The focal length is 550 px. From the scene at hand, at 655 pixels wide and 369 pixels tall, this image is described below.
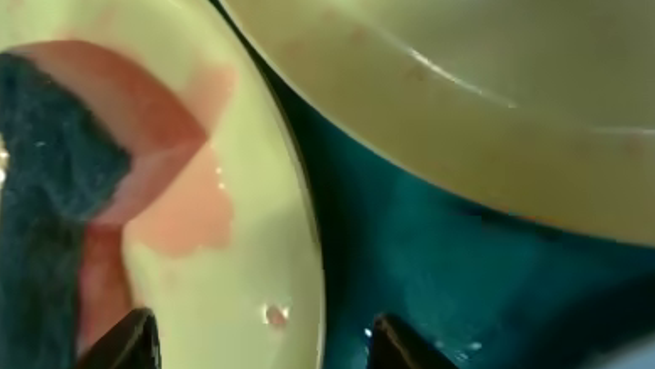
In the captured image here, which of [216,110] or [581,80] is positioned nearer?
[581,80]

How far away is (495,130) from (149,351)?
0.077 metres

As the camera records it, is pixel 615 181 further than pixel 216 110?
No

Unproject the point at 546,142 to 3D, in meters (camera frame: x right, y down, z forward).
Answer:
(0.042, -0.008, 0.111)

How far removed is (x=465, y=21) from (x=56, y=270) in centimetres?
11.6

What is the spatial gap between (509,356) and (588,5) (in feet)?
0.251

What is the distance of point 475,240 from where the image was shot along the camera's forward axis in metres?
0.127

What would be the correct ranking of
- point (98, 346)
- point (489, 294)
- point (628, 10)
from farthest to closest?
point (489, 294) → point (628, 10) → point (98, 346)

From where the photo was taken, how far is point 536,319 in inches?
5.01

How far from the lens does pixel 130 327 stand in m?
0.083

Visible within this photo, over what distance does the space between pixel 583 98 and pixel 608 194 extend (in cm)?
1.9

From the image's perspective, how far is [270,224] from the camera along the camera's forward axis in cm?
14.0

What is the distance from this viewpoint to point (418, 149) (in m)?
0.110

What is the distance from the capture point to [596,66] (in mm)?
108

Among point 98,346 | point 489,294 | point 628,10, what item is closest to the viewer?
point 98,346

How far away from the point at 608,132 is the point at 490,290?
42 mm

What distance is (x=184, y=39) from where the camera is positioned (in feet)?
0.447

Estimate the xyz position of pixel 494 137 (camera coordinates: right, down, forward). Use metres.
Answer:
(0.033, -0.010, 0.113)

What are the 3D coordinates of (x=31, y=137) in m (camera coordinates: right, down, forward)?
(-0.069, -0.011, 0.120)

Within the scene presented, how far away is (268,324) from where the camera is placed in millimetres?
147

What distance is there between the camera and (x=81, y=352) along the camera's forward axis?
0.467ft

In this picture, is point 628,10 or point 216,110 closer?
point 628,10
